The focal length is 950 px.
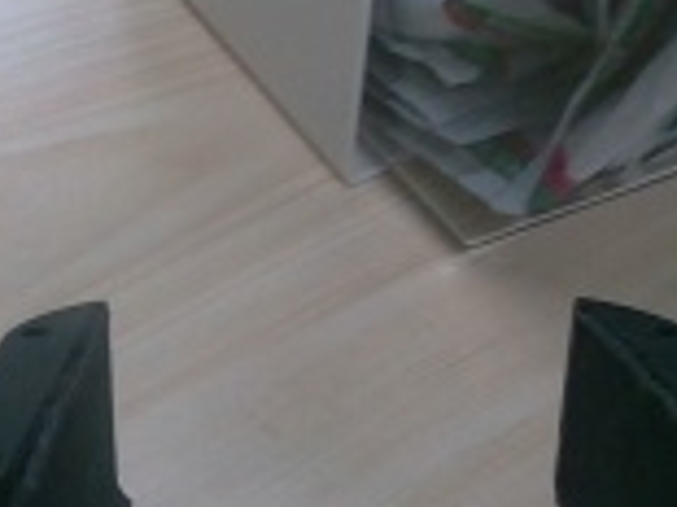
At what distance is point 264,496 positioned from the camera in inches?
7.11

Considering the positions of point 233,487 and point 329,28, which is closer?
point 233,487

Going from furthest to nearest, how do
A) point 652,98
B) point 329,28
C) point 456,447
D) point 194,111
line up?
point 194,111, point 329,28, point 456,447, point 652,98

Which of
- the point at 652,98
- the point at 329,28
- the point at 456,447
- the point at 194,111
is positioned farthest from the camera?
the point at 194,111

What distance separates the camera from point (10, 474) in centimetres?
6.9

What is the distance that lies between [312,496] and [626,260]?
10.6 centimetres

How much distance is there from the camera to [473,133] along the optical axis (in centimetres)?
21.3

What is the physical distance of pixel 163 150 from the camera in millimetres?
232

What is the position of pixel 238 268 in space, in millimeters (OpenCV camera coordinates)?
(-23, 4, 214)

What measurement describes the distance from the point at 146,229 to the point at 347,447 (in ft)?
0.223

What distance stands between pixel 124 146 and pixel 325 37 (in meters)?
0.055

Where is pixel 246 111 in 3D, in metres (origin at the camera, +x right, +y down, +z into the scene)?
(-0.024, -0.036, 0.246)

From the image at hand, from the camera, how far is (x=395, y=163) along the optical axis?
0.773 ft

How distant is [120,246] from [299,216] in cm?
4.4

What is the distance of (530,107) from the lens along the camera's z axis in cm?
20.1

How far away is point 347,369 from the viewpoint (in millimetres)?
203

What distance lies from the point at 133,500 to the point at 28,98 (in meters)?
0.111

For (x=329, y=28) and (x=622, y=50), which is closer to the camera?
(x=622, y=50)

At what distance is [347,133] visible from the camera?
0.746 feet

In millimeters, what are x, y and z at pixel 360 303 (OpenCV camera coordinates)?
(5, 12, 215)

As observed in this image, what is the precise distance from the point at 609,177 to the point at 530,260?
0.049 metres

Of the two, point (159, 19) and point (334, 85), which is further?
point (159, 19)

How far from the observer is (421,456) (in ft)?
0.636
